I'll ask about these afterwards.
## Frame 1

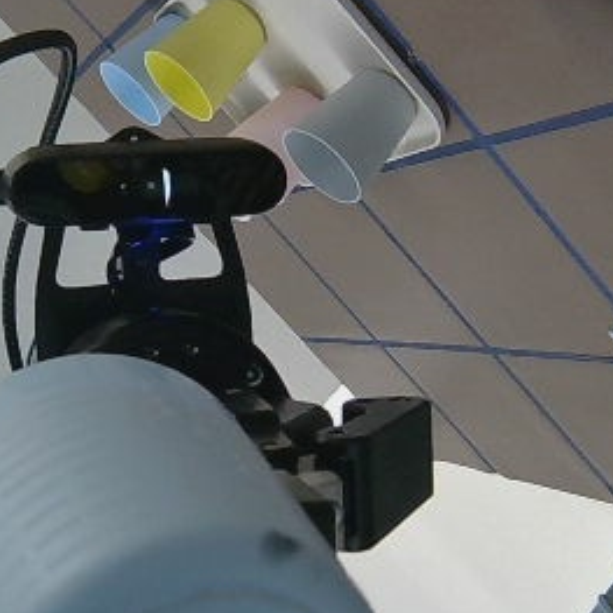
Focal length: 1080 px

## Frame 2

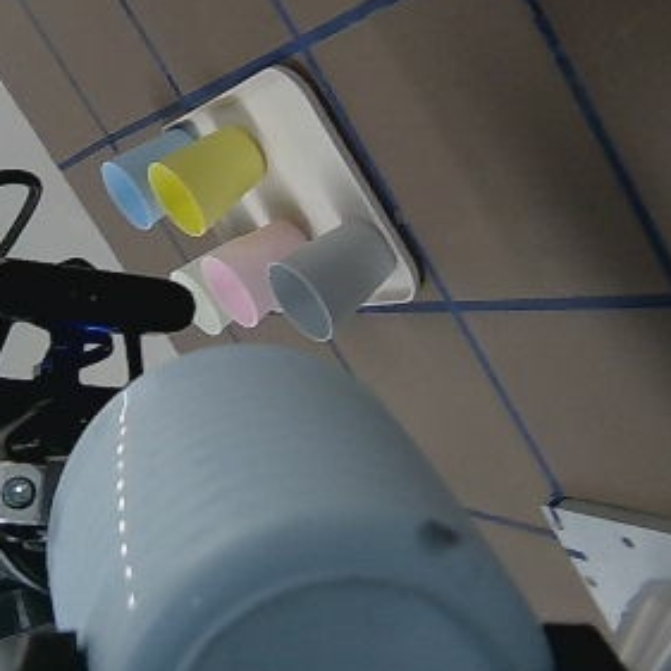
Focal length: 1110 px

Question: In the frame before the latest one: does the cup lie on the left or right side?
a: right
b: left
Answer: b

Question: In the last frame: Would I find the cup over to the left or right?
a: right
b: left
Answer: b

